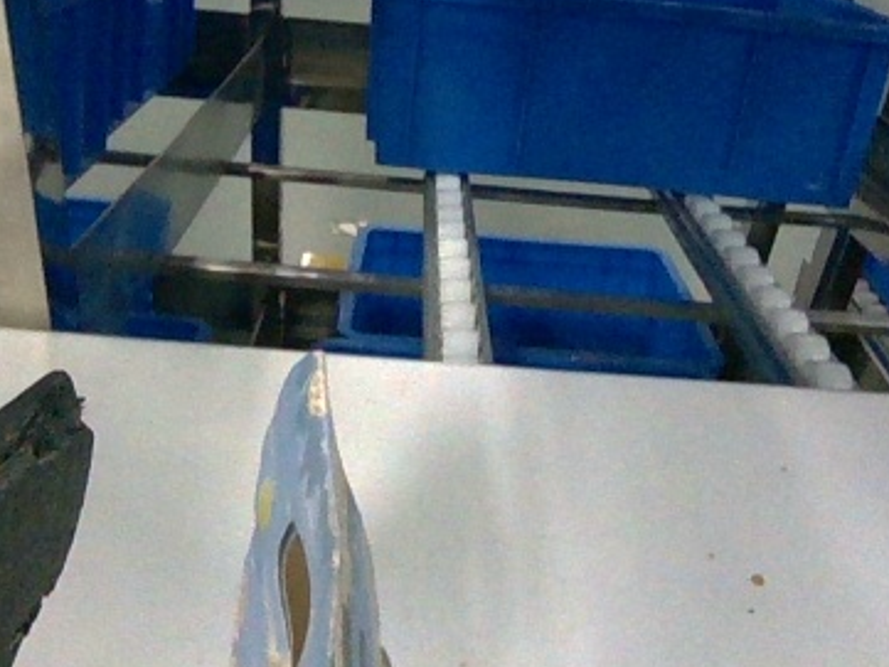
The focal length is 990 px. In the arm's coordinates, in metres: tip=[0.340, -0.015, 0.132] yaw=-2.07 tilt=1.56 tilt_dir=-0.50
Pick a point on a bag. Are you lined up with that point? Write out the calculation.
Bag: pixel (306, 606)
Where the gripper would land if lowered vertically: below the picture
Error right in the picture ~ -0.024 m
Error up in the picture ~ 0.057 m
Picture right, in the arm's axes = (cos(yaw), sin(yaw)) = (cos(-2.07), sin(-2.07)) = (-0.479, -0.878)
Picture up, in the arm's axes = (-sin(yaw), cos(yaw)) = (0.878, -0.479)
Move = error right * picture right + error up * picture up = -0.024 * (-0.479, -0.878) + 0.057 * (0.878, -0.479) = (0.062, -0.006) m
New position = tip + move = (0.340, -0.015) + (0.062, -0.006) = (0.402, -0.021) m
Length of the move = sqrt(0.062**2 + (-0.006)**2) = 0.062 m
Lined up (within 0.02 m)? 0.062 >= 0.02, so no
